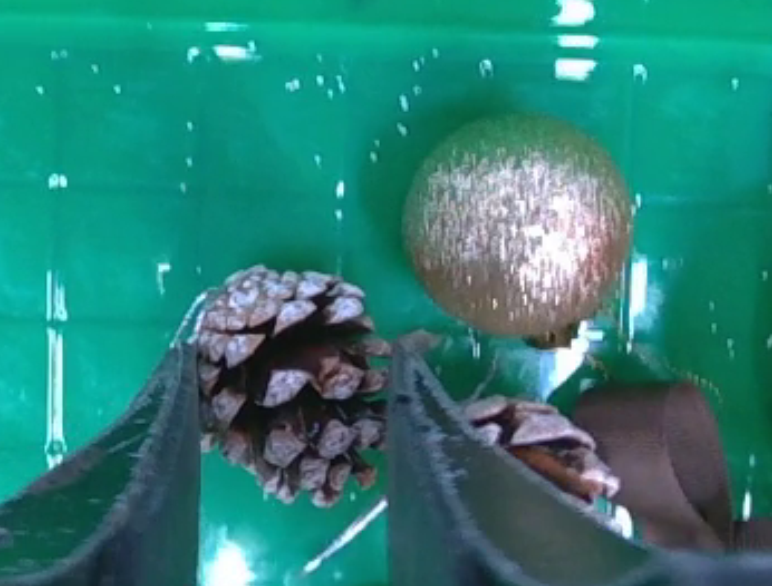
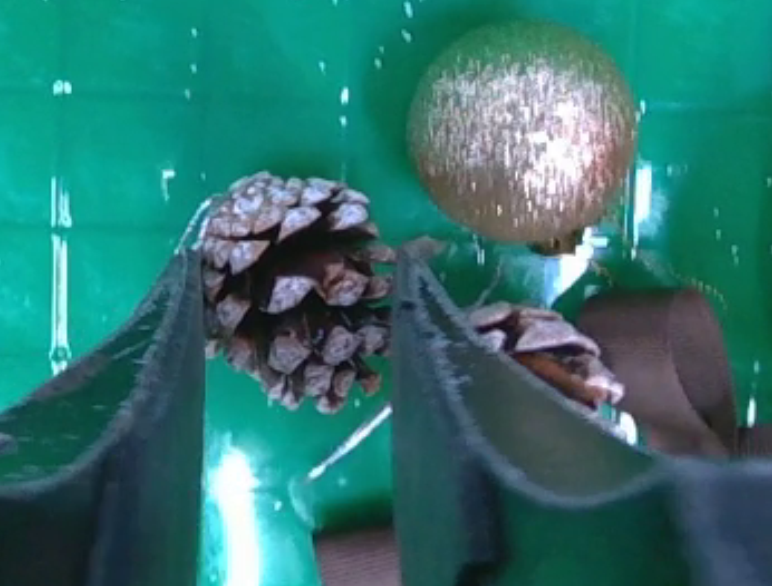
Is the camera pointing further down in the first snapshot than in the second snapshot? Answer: no
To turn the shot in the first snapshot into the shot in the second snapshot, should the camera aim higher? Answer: no
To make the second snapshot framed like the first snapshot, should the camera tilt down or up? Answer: up
